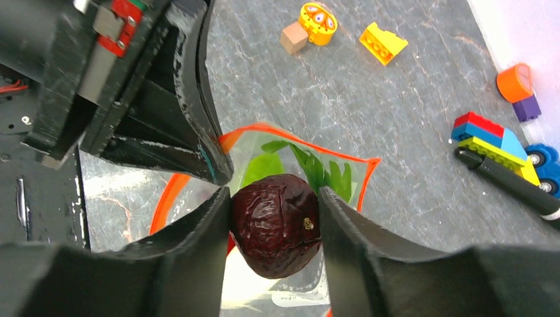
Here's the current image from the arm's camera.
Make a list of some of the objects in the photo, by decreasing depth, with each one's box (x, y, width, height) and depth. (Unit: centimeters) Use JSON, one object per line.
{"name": "purple cube", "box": [512, 94, 30, 28], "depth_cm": 49.1}
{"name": "orange cylinder block", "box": [497, 63, 37, 40], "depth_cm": 48.4}
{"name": "yellow toy block", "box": [514, 158, 26, 28], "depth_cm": 46.1}
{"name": "yellow toy block", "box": [360, 22, 48, 43], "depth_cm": 45.6}
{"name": "red toy brick", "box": [454, 112, 51, 25], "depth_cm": 44.9}
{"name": "blue toy brick", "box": [501, 128, 27, 32], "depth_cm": 44.8}
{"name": "yellow toy block", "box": [458, 137, 74, 33], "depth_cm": 44.7}
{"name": "yellow toy block", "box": [298, 3, 39, 43], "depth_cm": 44.4}
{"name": "blue toy brick", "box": [451, 123, 51, 25], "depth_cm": 44.3}
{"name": "wooden cube", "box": [280, 22, 28, 32], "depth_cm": 43.3}
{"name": "black marker", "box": [455, 148, 105, 81], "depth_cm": 43.0}

